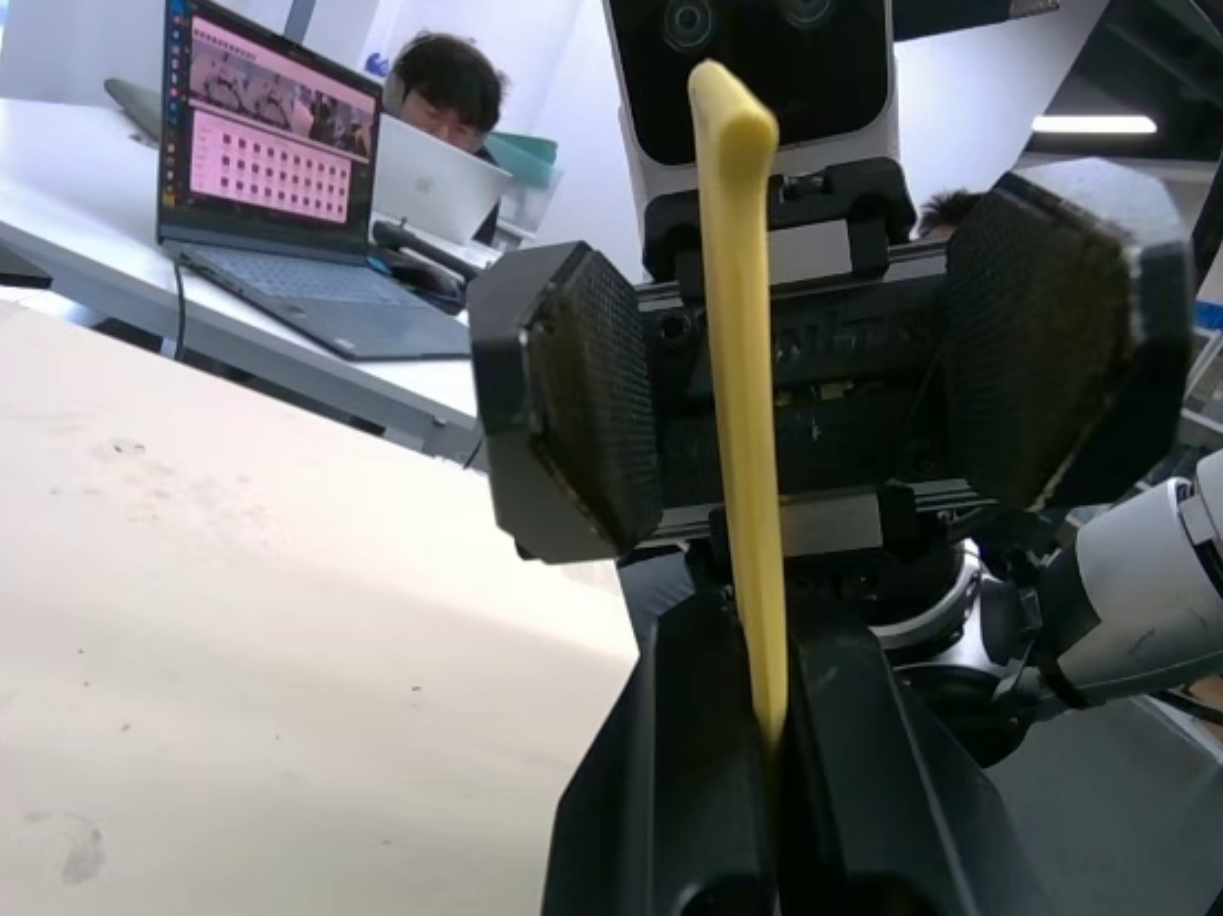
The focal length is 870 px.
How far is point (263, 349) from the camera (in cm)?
80.1
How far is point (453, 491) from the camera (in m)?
0.592
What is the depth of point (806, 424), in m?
0.127
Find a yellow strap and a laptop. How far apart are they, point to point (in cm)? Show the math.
Yellow strap: pixel (736, 374), depth ≈ 6.2 cm
Laptop: pixel (285, 166), depth ≈ 94.2 cm
Offset in the image plane ≈ 56.9 cm
Depth offset = 94.2 - 6.2 = 88.0 cm
Straight-line distance = √(offset in the image plane² + depth offset²) = √(56.9² + 88.0²) = 104.8 cm
